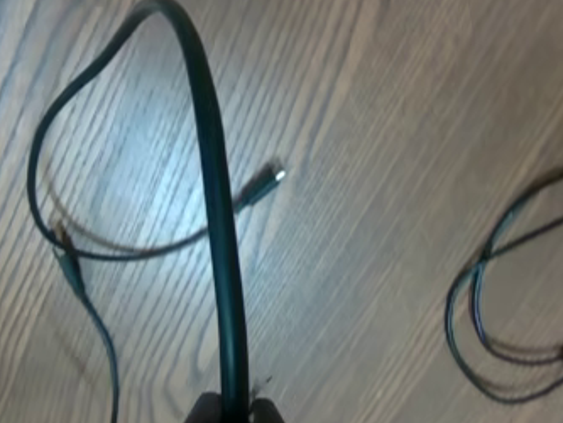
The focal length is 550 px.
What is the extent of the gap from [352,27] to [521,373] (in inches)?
12.21

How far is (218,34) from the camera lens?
0.305 m

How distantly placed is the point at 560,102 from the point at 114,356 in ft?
1.110

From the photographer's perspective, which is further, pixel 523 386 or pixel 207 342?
pixel 523 386

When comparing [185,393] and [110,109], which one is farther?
[185,393]

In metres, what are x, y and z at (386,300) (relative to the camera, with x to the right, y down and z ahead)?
(0.074, 0.064, 0.396)

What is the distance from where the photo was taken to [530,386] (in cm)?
45.9

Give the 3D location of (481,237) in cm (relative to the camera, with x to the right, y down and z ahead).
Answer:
(13.8, 1.9, 39.3)

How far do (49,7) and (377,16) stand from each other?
0.180 meters

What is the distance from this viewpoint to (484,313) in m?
0.419

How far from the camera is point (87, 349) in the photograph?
1.181 feet

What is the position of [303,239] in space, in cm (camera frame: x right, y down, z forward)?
(1.4, 1.9, 36.4)

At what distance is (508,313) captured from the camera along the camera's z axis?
0.424 metres

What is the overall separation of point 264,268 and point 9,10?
0.211m

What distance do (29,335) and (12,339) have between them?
1.1cm

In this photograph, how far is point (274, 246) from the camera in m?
0.361

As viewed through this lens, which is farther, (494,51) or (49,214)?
(494,51)

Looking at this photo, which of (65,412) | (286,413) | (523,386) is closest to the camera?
(65,412)

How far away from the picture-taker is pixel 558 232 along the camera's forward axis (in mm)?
406

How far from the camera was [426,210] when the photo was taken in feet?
1.232

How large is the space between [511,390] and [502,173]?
19.4cm

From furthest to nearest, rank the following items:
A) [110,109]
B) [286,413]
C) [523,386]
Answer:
[523,386], [286,413], [110,109]

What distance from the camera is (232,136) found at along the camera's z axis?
0.328 meters
